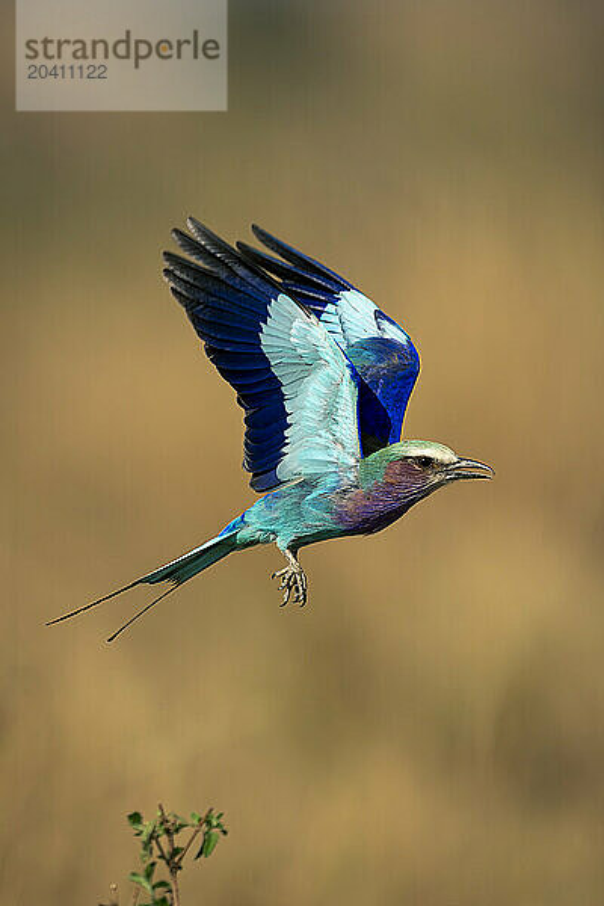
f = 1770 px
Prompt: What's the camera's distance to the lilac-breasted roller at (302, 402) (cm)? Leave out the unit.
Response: 125.9

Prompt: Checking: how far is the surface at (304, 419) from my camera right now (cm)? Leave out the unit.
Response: 125.1

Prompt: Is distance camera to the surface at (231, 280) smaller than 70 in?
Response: yes

